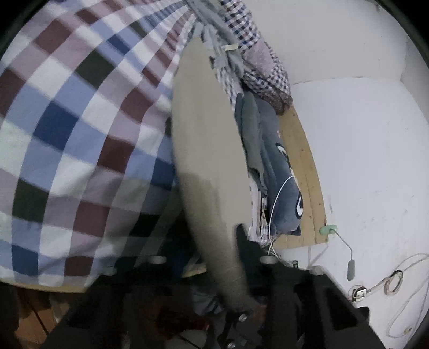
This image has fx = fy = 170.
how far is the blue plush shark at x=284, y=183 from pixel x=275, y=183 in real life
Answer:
about 0.043 m
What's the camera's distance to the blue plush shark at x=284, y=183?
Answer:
about 0.764 m
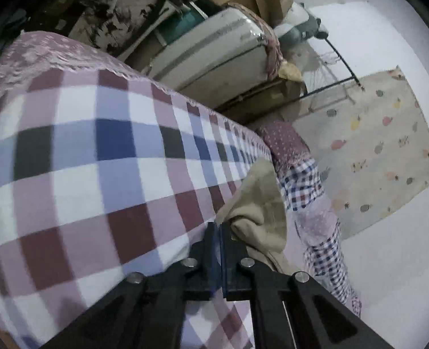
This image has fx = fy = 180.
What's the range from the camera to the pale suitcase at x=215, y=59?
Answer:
about 0.665 m
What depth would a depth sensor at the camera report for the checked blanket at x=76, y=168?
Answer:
about 0.061 m
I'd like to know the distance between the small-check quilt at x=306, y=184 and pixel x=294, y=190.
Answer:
about 0.073 m
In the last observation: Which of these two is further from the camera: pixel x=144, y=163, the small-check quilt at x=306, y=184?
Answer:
the small-check quilt at x=306, y=184
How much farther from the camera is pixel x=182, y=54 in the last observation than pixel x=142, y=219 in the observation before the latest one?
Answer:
0.596 m
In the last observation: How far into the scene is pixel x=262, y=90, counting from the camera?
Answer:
about 1.057 m
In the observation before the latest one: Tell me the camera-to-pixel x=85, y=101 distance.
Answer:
about 0.074 m
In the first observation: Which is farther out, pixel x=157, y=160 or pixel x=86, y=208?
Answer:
pixel x=157, y=160
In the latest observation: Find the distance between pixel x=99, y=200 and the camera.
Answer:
about 0.067 m
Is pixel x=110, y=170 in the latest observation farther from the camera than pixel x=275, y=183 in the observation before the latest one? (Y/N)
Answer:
N
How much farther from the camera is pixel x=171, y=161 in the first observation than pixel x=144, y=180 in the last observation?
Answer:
0.056 m
